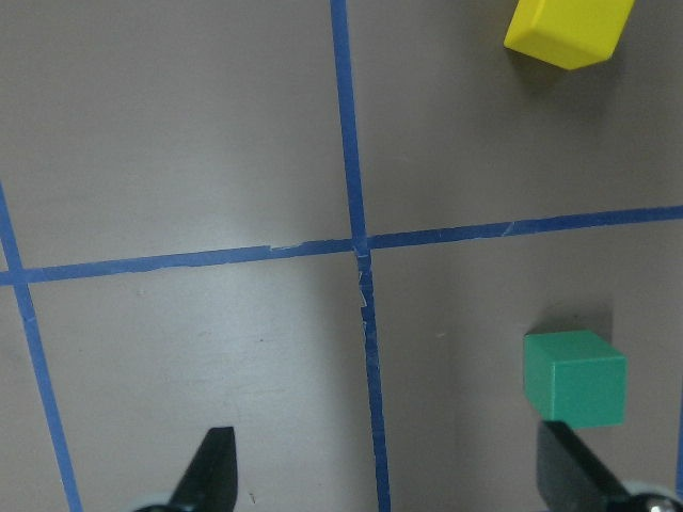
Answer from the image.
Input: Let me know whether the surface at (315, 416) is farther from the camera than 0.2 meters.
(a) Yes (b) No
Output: a
